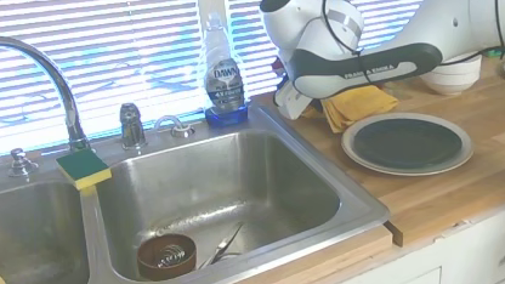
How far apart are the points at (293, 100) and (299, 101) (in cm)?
2.1
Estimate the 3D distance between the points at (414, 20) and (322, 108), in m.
0.413
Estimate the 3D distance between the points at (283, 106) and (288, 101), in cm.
1.7
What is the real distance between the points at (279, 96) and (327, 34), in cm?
19.8
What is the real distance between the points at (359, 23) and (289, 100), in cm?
21.4
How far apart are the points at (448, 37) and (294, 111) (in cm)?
39.0
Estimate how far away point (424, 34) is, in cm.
67.0
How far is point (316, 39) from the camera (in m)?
0.776
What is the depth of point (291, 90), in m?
0.928
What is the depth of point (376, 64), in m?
0.706
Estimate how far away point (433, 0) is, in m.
0.672
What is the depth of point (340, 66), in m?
0.733
